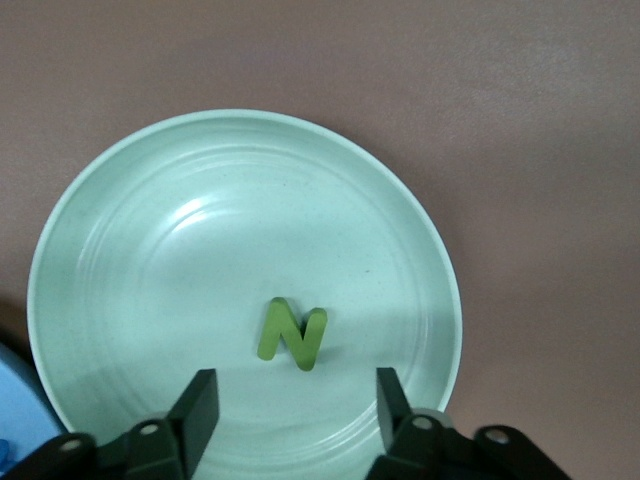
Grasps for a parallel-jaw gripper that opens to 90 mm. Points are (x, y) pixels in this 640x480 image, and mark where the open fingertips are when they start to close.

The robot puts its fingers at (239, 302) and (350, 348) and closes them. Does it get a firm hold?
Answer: Yes

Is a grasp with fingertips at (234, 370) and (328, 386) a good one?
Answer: No

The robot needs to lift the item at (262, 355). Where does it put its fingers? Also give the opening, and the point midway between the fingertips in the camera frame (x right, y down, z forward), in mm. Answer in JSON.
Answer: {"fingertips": [[243, 319], [341, 348]], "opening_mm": 52, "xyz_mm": [-15, 47, 195]}

